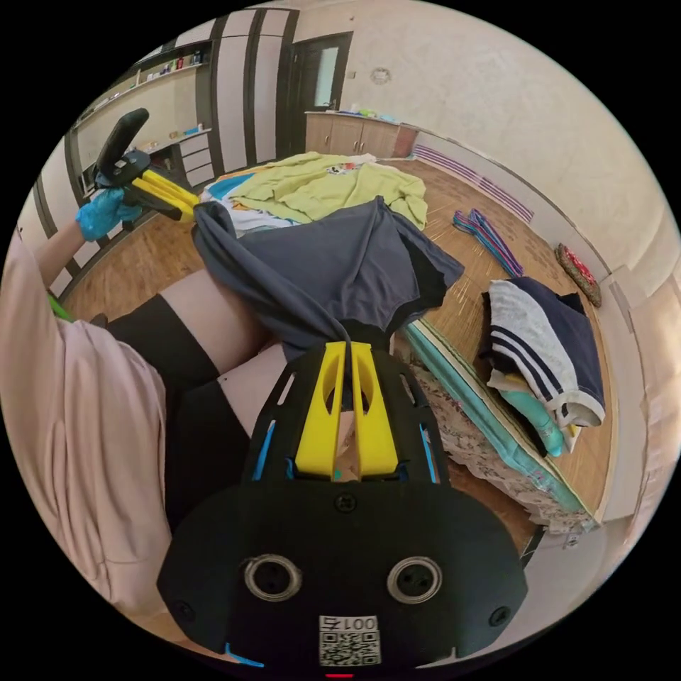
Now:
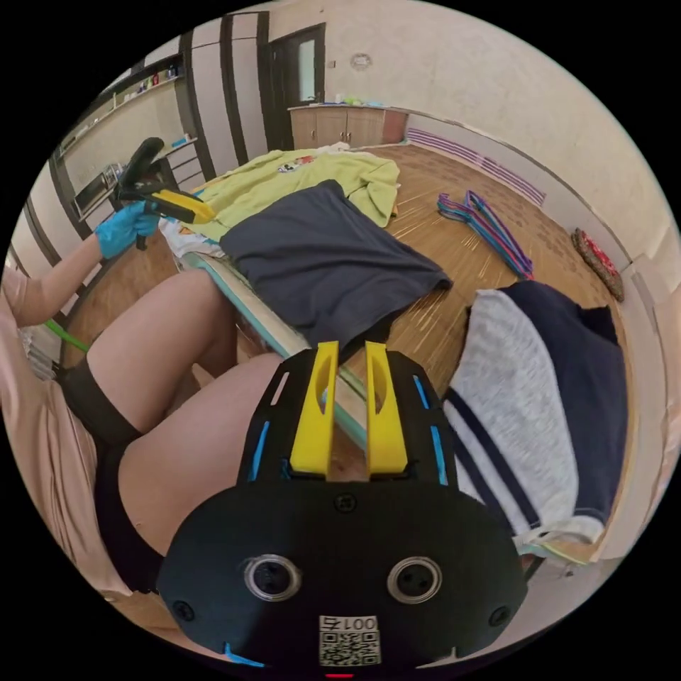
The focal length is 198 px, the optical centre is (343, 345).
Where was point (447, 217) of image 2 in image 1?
[459, 229]
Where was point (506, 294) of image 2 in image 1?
[512, 283]
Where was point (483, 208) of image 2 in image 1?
[484, 223]
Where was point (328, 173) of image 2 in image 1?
[374, 183]
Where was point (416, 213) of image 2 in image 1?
[438, 224]
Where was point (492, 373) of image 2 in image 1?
[514, 316]
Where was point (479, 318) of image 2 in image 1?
[496, 295]
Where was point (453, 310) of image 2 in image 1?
[474, 293]
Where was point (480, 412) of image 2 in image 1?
[514, 332]
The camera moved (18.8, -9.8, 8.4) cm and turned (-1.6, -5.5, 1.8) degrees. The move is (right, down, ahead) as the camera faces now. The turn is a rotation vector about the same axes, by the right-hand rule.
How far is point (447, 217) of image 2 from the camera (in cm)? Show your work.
In image 1: (459, 229)
Lens distortion: too large to triangulate
Depth ≈ 49.9 cm
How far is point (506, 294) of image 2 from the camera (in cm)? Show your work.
In image 1: (512, 283)
Lens distortion: too large to triangulate
Depth ≈ 24.0 cm
